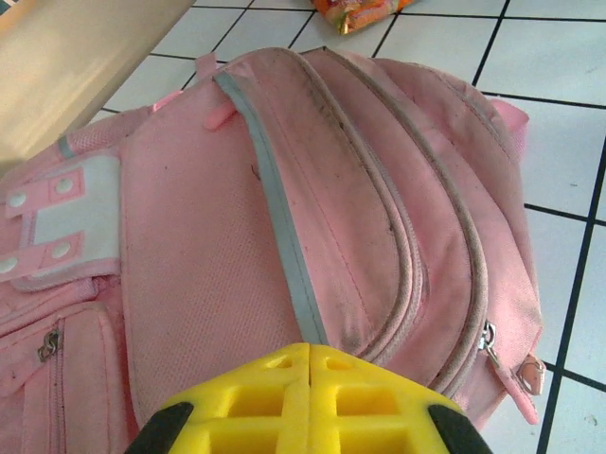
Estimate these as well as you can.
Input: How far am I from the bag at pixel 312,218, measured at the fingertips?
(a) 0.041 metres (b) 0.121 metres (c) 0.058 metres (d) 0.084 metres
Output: (d) 0.084 metres
